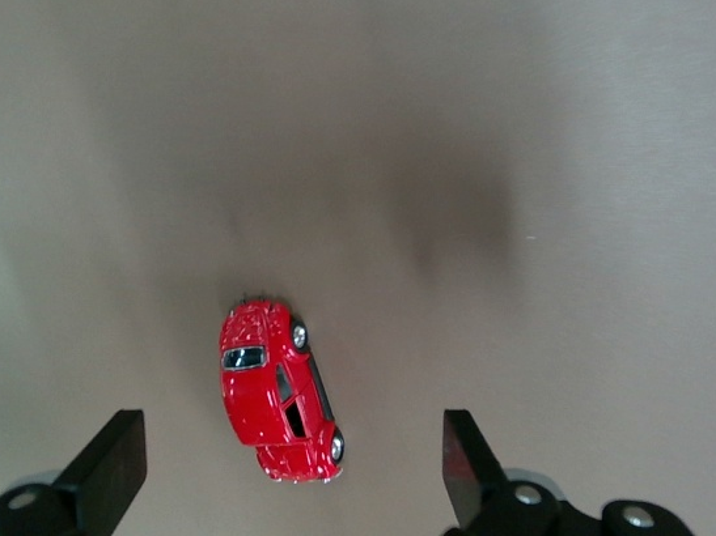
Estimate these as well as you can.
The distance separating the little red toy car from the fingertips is 0.053 meters.
